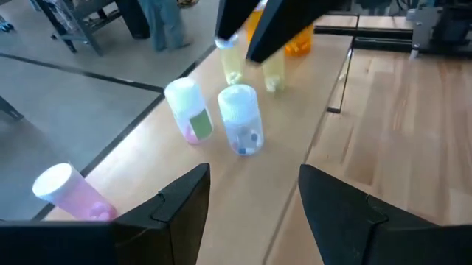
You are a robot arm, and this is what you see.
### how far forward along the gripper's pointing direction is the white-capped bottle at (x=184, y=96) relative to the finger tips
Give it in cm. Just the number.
11.0

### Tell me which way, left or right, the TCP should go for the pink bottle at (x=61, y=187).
left

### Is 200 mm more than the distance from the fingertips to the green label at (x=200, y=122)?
yes

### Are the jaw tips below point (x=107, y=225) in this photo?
no

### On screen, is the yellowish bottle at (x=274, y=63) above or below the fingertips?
above

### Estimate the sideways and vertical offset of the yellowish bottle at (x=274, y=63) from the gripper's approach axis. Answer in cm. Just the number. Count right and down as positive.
(2.9, -3.9)

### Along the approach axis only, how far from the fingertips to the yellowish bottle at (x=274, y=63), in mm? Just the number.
173

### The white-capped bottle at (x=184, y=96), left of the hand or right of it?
left

